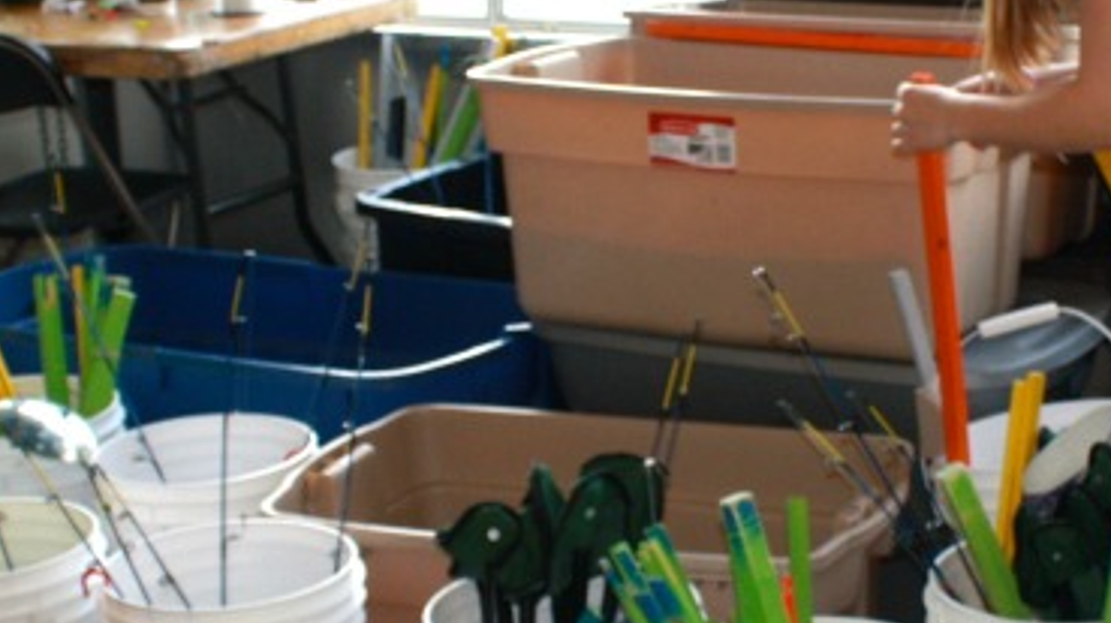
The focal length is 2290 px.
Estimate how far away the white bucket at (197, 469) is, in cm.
227.0
